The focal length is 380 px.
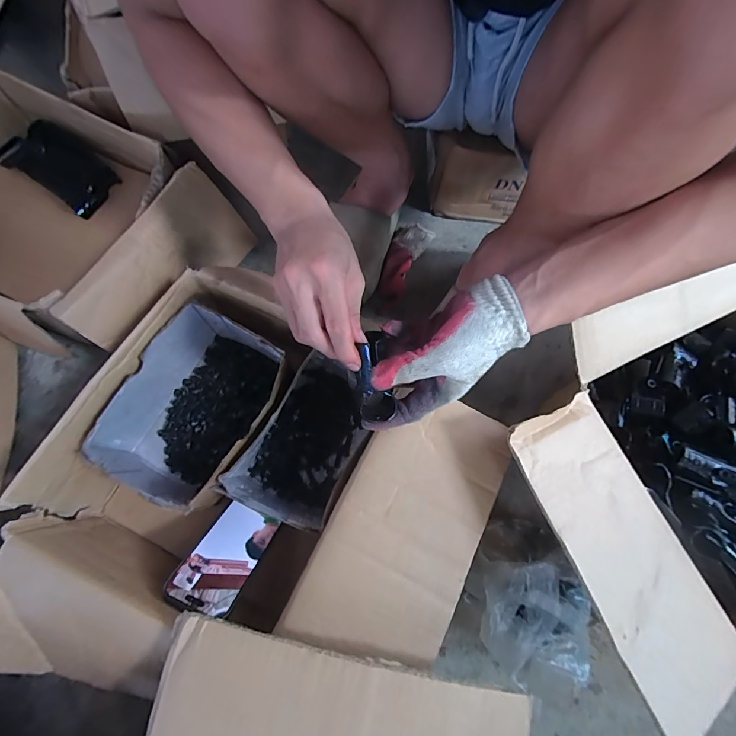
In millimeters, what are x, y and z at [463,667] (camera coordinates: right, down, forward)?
(114, 357, 452)

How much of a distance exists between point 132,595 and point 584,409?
1.556 ft

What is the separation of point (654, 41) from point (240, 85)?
310mm

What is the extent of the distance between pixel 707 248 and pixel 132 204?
736 mm

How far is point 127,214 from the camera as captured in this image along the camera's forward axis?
0.623 meters

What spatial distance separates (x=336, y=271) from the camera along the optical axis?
11.68 inches

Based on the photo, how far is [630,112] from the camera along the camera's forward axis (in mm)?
234

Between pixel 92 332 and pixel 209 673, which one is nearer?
pixel 209 673

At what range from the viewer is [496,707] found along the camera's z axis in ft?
1.007

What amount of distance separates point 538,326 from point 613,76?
162 millimetres

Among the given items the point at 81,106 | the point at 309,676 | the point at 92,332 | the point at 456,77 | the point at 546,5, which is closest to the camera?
the point at 309,676

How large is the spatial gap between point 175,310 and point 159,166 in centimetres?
20.3

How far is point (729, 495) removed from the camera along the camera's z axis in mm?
390

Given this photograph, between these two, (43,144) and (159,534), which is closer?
(159,534)

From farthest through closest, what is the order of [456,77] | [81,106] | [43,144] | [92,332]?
[43,144] > [81,106] > [92,332] > [456,77]

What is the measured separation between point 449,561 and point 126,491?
423 millimetres

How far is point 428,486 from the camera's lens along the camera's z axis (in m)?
0.382

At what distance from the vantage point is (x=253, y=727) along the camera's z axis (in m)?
0.302

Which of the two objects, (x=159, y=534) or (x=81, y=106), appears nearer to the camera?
(x=159, y=534)

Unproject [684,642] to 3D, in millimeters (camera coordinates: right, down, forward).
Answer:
(263, 228, 313)

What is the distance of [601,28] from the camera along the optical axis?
0.794 feet

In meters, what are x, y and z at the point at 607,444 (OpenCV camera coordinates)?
(0.244, 0.078, 0.386)

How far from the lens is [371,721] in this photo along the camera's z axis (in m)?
0.299
